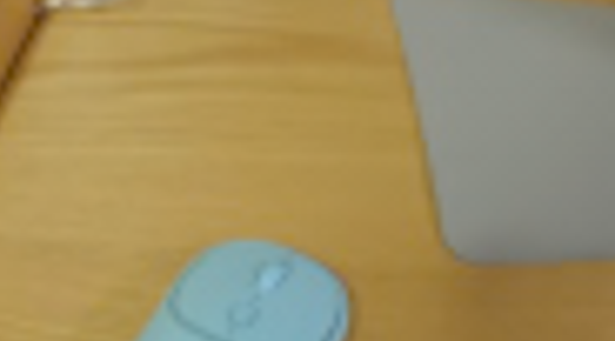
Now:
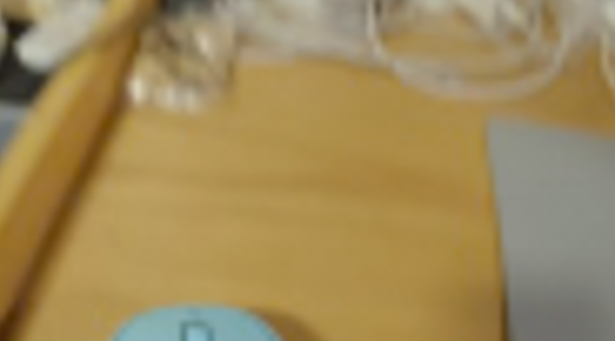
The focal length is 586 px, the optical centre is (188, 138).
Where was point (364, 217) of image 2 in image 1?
[271, 76]
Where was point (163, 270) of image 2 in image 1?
[83, 141]
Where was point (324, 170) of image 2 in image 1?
[231, 43]
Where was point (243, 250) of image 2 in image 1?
[157, 115]
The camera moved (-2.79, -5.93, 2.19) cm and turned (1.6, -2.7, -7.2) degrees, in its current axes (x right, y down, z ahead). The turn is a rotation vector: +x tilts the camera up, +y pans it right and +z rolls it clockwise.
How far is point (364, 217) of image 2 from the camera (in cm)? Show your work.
Same point in image 1: (271, 76)
Lens distortion: too large to triangulate
Depth ≈ 29.4 cm
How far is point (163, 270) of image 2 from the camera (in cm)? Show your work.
Same point in image 1: (83, 141)
Lens distortion: small
Corrected for the turn = (83, 141) rotated by (-1.6, 2.7, 7.2) degrees = (111, 146)
Parallax in y = 146 - 270 = -124 px
Pixels from centre = 146 - 138 = 8 px
Depth = (focal length × move down - pixels from centre × move ahead) / parallax = (586 × (-5.93) - 8 × 2.19) / (-124) = (-3474.98 - 17.52) / (-124) = -3492.5 / (-124) = 28.2 cm
